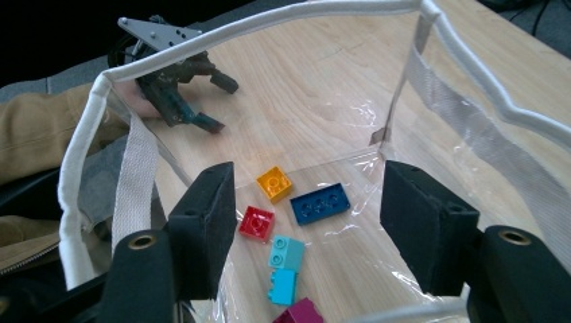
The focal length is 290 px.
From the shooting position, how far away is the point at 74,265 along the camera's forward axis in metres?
0.130

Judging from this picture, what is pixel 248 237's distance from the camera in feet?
1.103

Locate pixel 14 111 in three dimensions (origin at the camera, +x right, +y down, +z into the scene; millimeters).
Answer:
(-350, -65, 376)

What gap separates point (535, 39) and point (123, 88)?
60.8 centimetres

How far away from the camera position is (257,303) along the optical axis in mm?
301

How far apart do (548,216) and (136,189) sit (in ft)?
0.873

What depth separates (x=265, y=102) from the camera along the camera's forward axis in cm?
43.6

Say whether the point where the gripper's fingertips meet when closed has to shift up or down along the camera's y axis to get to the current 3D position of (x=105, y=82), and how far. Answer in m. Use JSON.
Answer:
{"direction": "up", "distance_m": 0.057}

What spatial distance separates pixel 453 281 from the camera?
7.3 cm

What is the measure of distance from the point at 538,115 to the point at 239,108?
1.163 ft

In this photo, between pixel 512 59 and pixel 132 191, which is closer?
pixel 132 191

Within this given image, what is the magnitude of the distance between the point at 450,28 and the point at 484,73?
0.035 meters

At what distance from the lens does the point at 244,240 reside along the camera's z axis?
0.336 meters

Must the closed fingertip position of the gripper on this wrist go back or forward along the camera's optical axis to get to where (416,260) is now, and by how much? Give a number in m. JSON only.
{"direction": "back", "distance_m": 0.033}

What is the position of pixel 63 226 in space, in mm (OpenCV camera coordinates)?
(-108, 32, 142)

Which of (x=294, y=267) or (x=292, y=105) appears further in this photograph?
(x=292, y=105)

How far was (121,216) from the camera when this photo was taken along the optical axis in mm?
200

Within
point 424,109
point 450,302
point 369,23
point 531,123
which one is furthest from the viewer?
point 369,23

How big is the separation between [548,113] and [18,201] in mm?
714

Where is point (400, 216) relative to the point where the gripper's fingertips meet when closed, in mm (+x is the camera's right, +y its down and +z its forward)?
(26, 10, -25)

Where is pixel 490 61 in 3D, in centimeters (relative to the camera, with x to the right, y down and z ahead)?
(30.6, -14.9, 43.1)

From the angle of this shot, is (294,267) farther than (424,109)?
No

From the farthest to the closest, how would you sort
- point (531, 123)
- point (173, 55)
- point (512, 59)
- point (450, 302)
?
point (512, 59) > point (450, 302) > point (173, 55) > point (531, 123)

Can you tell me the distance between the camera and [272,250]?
298 millimetres

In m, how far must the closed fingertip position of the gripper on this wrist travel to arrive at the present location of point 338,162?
0.268

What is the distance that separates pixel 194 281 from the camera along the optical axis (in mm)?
71
